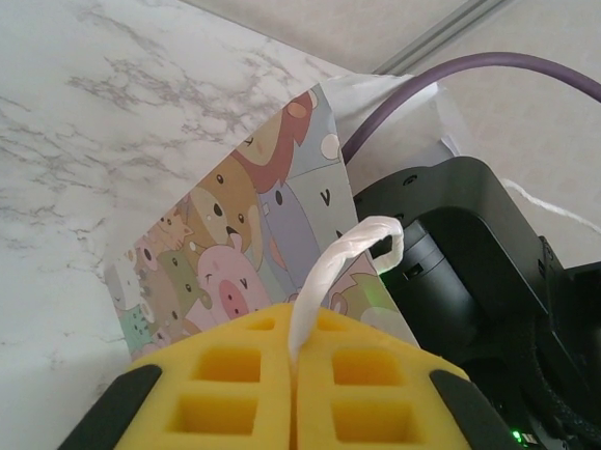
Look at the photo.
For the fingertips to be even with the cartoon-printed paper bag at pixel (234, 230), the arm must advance 84 mm.
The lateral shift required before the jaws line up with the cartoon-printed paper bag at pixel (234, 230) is 29 mm left.
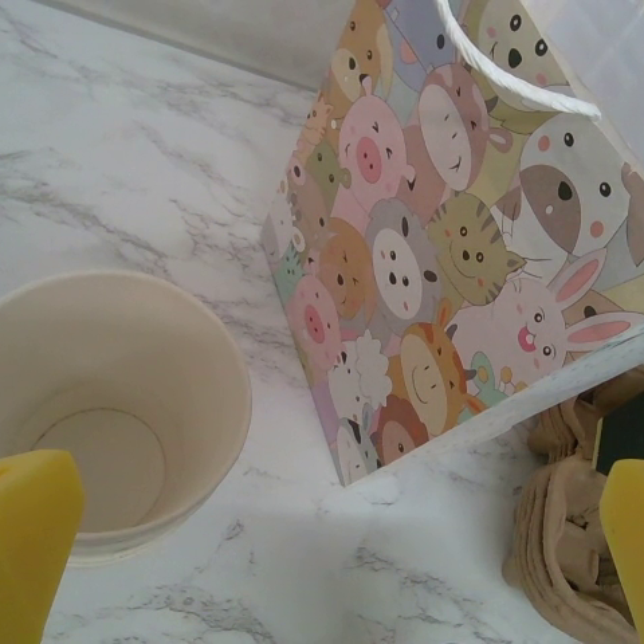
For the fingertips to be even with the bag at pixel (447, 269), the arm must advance 154 mm.
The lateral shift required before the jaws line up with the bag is 47 mm right.
